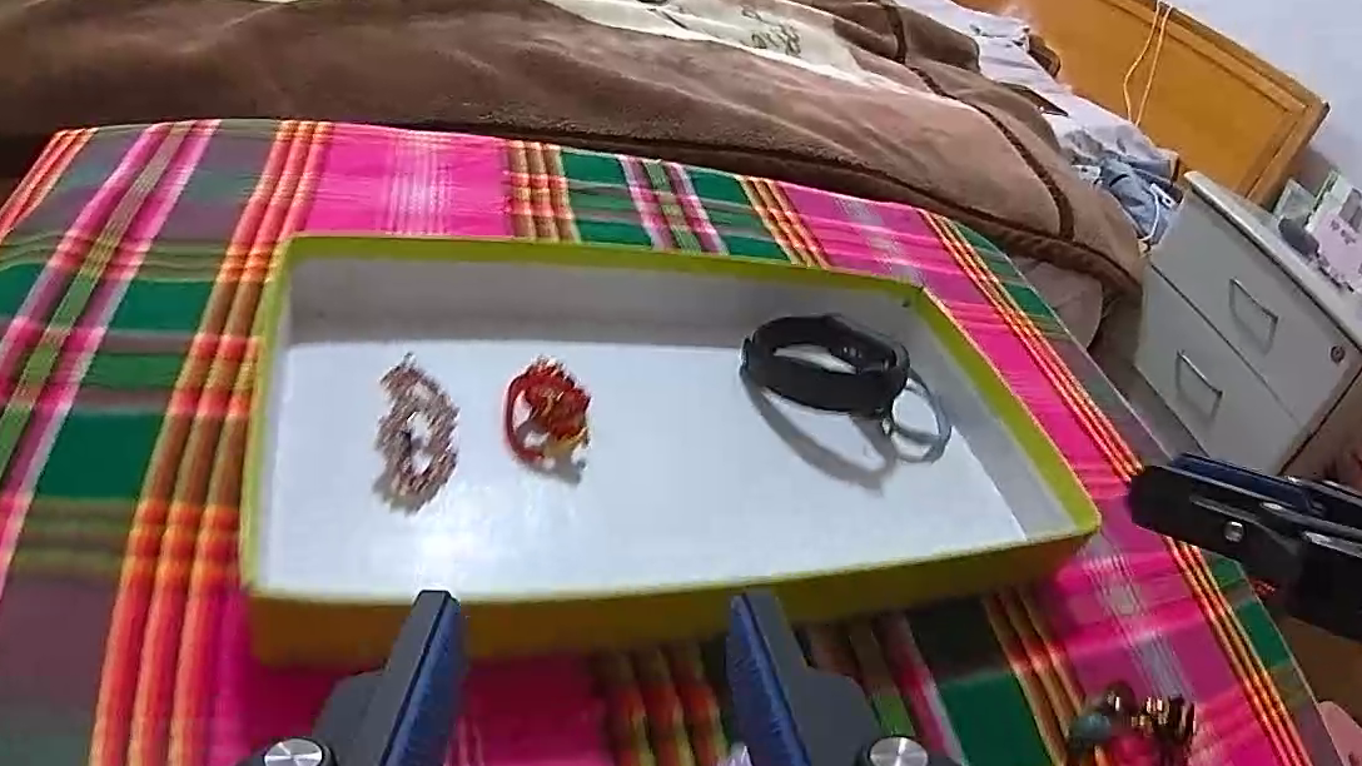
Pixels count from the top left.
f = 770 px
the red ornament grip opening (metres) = 0.029
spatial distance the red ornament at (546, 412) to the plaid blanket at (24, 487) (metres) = 0.171
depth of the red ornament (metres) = 0.251
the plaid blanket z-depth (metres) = 0.183
